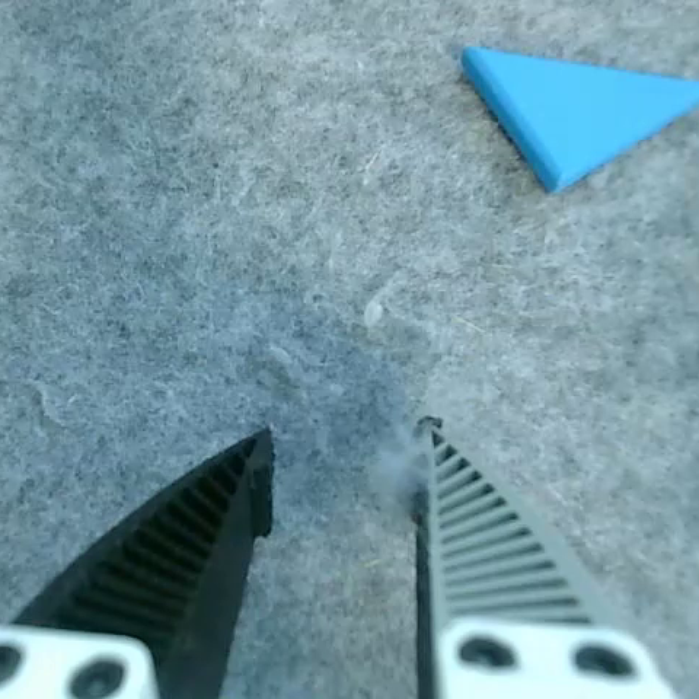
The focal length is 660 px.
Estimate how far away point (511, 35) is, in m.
0.140
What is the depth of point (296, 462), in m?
0.135
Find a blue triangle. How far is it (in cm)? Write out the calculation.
Pixel: (571, 115)
Edge pixels: (570, 184), (588, 66)
Apparent span = sqrt((588 - 570)^2 + (184 - 66)^2) = 119 px
Real span ≈ 2.3 cm
Depth = focal length * real span / apparent span = 660 * 2.3 / 119 = 12.8 cm
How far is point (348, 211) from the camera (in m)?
0.140
